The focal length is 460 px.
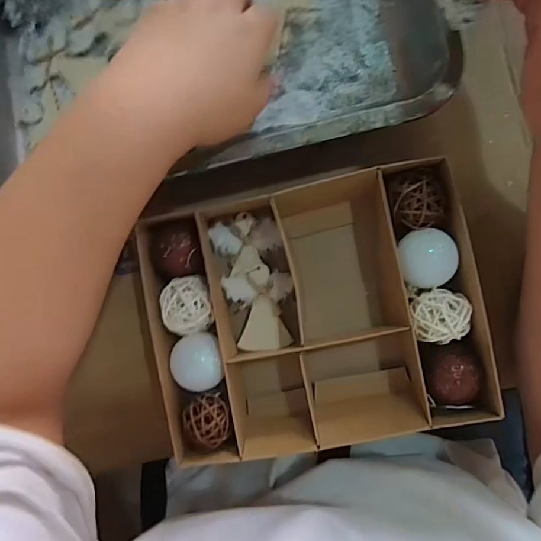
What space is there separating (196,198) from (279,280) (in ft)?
0.326

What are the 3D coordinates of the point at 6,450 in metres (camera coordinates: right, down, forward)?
(-0.121, 0.082, 0.210)

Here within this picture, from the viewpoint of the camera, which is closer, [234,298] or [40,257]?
[40,257]

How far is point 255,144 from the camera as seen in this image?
0.288m

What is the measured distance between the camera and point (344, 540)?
248mm

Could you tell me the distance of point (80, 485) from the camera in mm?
247

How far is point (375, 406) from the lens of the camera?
30.5 cm

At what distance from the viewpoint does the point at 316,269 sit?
0.331 m

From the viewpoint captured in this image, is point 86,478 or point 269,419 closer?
point 86,478

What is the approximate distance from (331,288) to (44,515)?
0.214 meters

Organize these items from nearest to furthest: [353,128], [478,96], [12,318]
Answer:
1. [12,318]
2. [353,128]
3. [478,96]

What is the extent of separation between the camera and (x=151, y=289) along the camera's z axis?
1.003 ft

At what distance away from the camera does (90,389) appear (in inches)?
14.14

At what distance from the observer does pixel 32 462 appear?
22.0 centimetres

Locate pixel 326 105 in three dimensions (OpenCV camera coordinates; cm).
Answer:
(4.0, -11.9, 33.1)

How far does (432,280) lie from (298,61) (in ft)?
0.599

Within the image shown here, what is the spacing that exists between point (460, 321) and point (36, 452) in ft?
0.794

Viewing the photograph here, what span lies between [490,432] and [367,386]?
0.536 feet

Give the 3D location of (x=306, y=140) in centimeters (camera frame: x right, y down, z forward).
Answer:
(2.2, -8.0, 28.3)

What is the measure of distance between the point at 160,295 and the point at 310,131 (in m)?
0.146

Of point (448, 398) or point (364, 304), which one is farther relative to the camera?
point (364, 304)

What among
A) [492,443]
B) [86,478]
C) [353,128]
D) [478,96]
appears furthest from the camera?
[492,443]

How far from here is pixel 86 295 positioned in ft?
0.776
